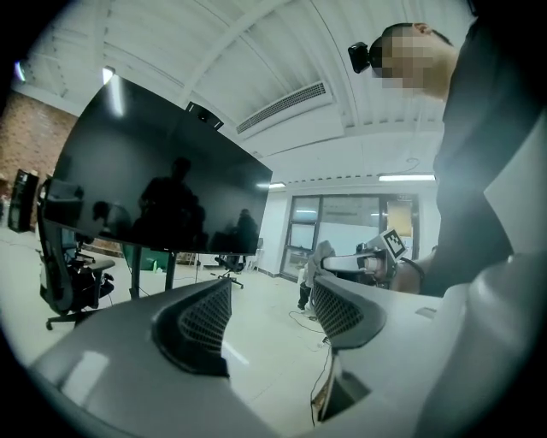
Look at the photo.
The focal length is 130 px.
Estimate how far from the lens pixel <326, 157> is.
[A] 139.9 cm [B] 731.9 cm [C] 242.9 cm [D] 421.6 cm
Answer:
C
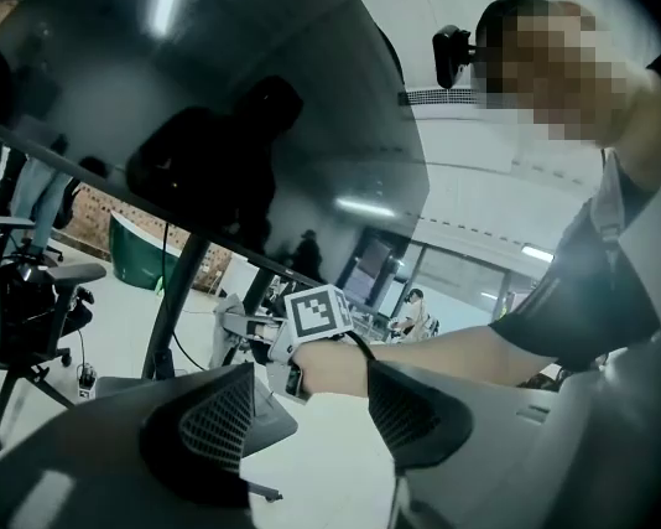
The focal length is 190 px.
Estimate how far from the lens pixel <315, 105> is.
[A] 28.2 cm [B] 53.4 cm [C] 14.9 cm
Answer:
A
